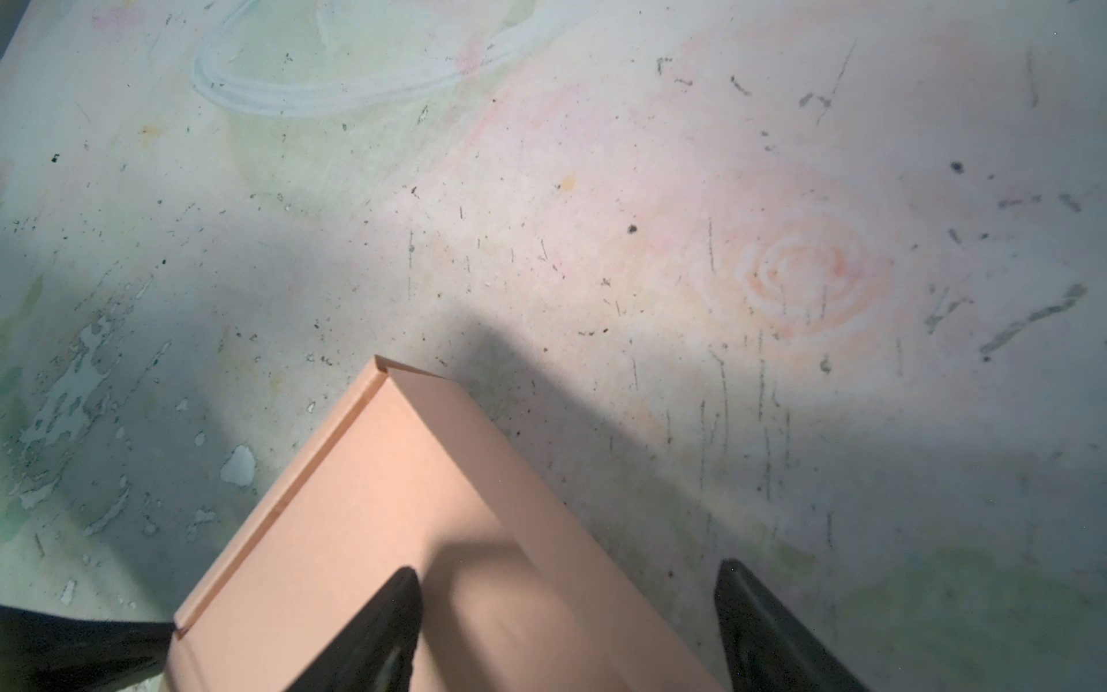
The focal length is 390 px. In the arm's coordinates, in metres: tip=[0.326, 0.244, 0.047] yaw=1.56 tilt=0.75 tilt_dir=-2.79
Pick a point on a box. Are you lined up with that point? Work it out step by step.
Box: at (405, 486)
Spot straight below the gripper: (558, 585)
Gap right in the picture ≈ -0.038 m
Gap up in the picture ≈ 0.021 m
Picture right, in the arm's axes = (cos(yaw), sin(yaw)) = (cos(1.56), sin(1.56)) = (0.011, 1.000)
Picture up, in the arm's axes = (-sin(yaw), cos(yaw)) = (-1.000, 0.011)
Move = gap right × picture right + gap up × picture up = -0.038 × (0.011, 1.000) + 0.021 × (-1.000, 0.011) = (-0.021, -0.038) m
New position = tip + move = (0.326, 0.244) + (-0.021, -0.038) = (0.305, 0.206) m
Length of the move = √((-0.021)² + (-0.038)²) = 0.043 m
Lined up (within 0.02 m)? 0.043 ≥ 0.02, so no
